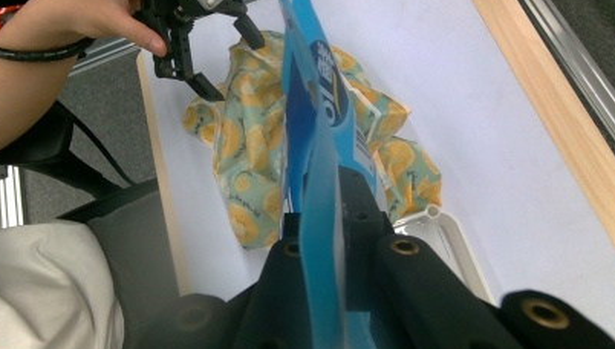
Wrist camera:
Question: depth from camera for pixel <87, 28>
Measure in m.
Answer: 0.312 meters

Question: Guess how far pixel <201, 218> is from the lens. Measure in m.
Answer: 0.447 meters

Question: Pick the farther one: pixel <568, 253> or pixel <159, 147>.
Answer: pixel <159, 147>

Question: need distance pixel <456, 268> to pixel <568, 198>
Measure in m.
Answer: 0.163 meters

Question: Give the depth of pixel <28, 265> relative to the camera. Measure in m.
Answer: 0.471 meters

